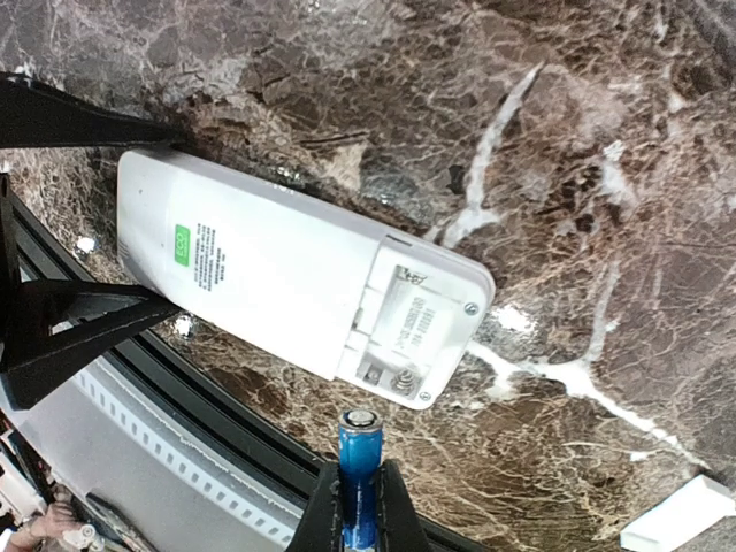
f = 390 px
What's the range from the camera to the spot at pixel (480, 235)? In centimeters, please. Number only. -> 11.2
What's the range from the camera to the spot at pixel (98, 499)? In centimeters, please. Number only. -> 37.8
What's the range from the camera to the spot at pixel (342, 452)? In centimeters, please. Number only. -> 8.4
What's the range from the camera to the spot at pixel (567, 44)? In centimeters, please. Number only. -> 8.2
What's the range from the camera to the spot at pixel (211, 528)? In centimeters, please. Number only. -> 27.1
